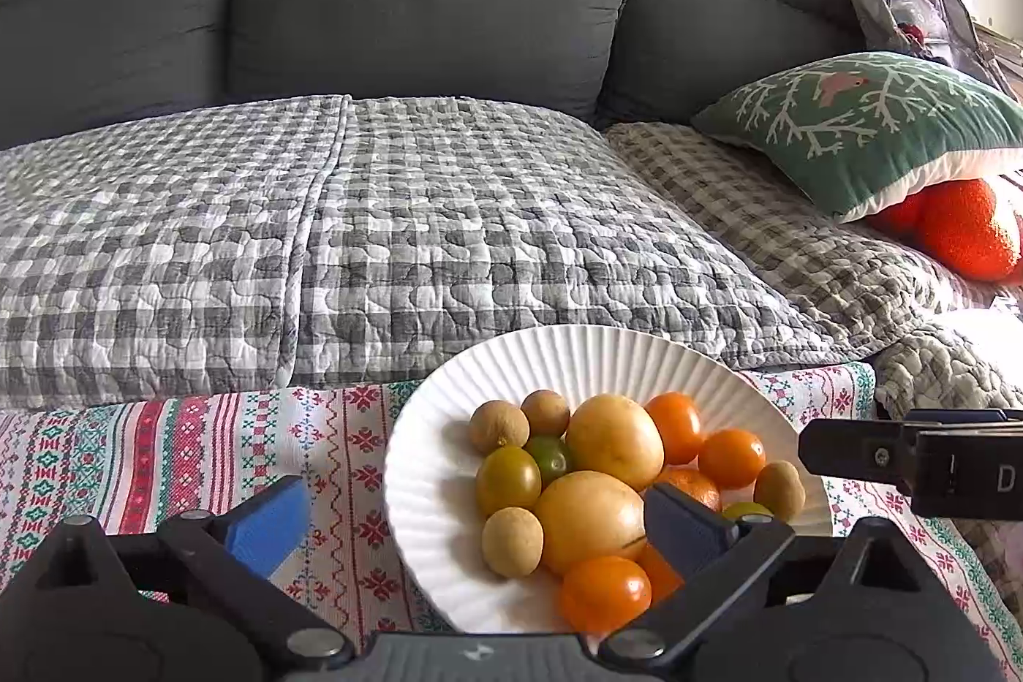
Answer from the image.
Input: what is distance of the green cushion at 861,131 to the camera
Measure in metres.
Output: Close to 0.385 metres.
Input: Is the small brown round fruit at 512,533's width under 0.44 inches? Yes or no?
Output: no
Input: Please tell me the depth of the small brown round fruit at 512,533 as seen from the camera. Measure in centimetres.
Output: I'd estimate 20.1 centimetres.
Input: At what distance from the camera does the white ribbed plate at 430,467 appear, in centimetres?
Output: 23.4 centimetres, roughly.
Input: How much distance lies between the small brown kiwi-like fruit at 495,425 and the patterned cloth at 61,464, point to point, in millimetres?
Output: 241 millimetres
